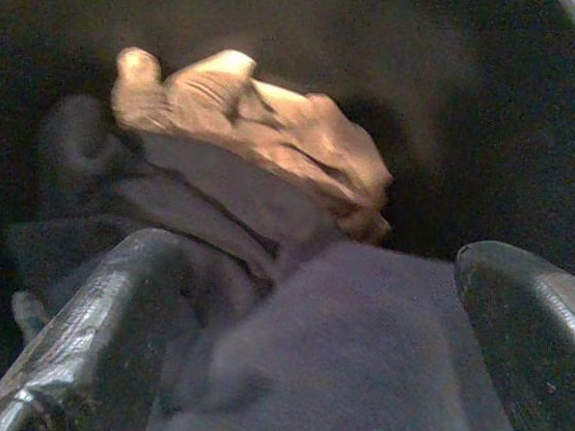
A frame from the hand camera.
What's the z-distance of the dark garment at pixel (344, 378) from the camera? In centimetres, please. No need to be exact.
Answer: roughly 10 cm
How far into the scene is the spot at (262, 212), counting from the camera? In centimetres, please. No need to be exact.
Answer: roughly 25 cm
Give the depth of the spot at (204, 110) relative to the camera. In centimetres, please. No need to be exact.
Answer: roughly 28 cm
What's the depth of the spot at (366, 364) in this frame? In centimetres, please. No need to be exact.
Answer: roughly 10 cm
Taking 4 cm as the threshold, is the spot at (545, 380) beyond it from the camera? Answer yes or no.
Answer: yes
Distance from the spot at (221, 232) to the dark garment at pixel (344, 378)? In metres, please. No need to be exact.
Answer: roughly 0.16 m
